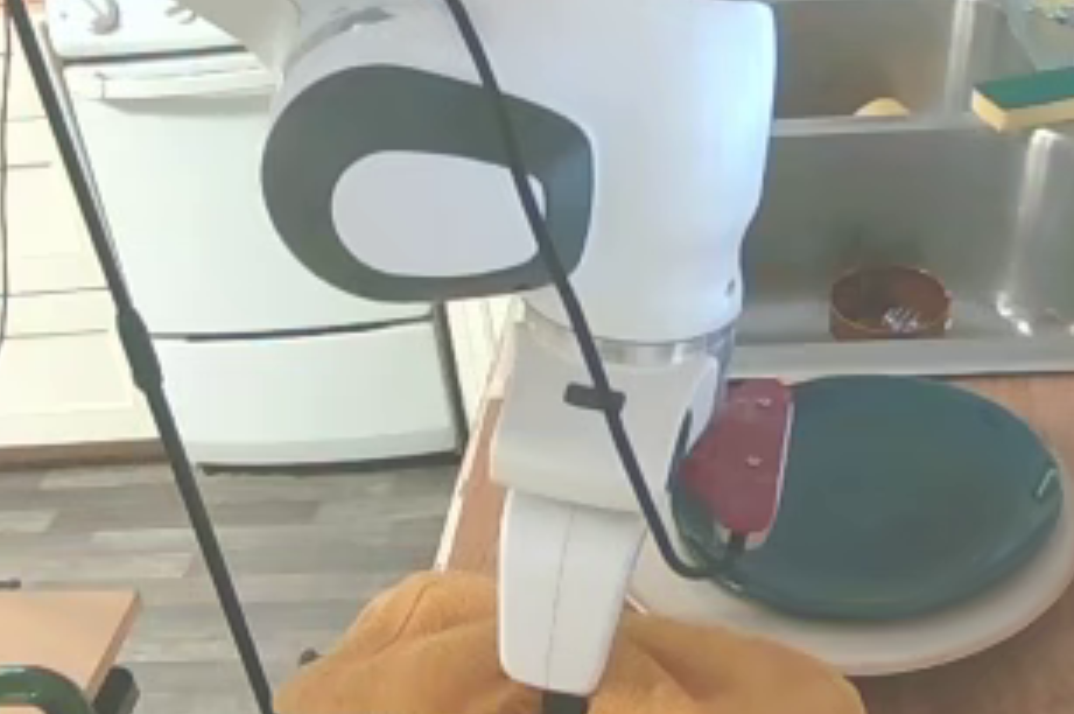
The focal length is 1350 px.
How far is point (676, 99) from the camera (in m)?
0.44
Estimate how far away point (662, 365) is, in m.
0.49
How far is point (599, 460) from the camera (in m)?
0.47
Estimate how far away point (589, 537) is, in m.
0.48
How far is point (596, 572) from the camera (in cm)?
47.6
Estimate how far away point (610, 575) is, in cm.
47.6
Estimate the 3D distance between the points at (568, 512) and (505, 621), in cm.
4.8
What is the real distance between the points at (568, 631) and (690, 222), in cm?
15.2
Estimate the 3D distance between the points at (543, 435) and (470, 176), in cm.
9.7
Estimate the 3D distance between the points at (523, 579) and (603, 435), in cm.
5.9
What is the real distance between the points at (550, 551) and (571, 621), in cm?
2.8
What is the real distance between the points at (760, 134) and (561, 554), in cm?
16.2
